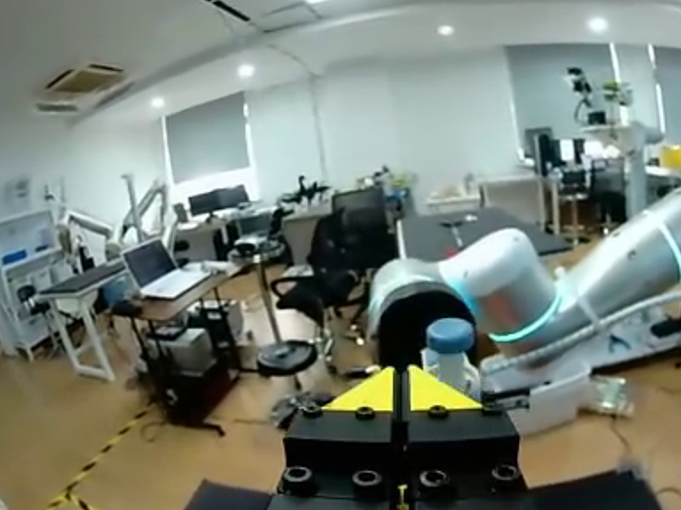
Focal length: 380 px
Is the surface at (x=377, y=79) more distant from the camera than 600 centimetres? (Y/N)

N

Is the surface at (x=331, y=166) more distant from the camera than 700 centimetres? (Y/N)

N

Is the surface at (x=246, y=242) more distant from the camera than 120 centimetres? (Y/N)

Y

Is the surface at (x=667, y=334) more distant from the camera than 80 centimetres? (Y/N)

Y

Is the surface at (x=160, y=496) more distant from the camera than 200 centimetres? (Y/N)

N

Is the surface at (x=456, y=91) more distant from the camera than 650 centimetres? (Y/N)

N

